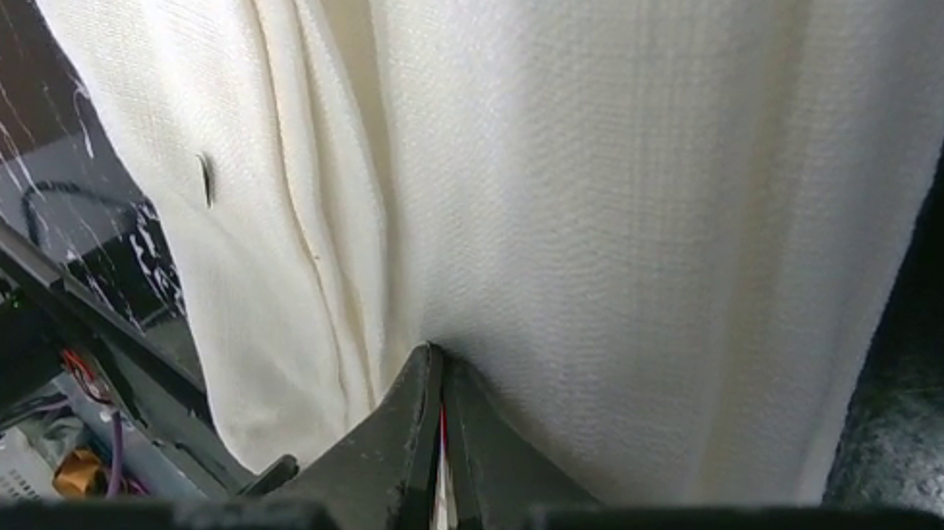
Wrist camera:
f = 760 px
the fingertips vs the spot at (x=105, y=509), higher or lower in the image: higher
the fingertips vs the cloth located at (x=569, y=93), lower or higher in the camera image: lower
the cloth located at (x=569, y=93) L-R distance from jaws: right: 0.015 m
